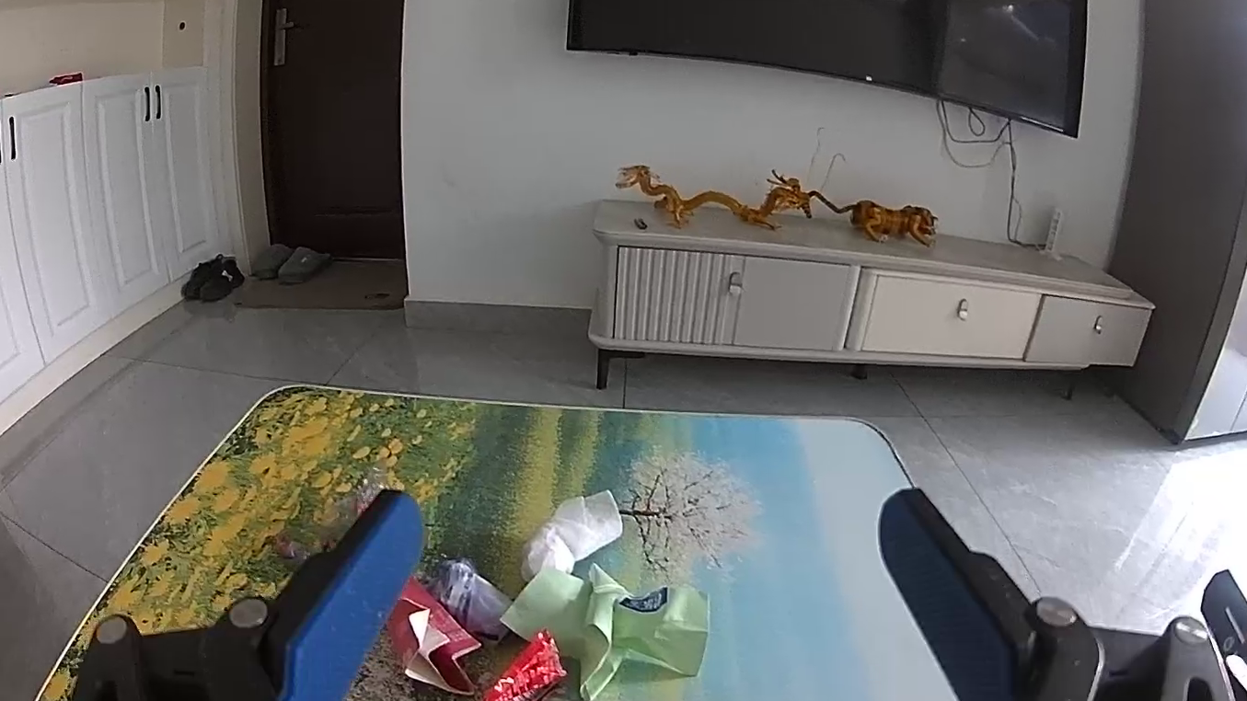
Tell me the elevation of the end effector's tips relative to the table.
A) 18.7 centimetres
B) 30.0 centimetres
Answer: A) 18.7 centimetres
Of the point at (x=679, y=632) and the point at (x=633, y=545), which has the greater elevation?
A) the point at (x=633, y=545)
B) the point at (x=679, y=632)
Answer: B) the point at (x=679, y=632)
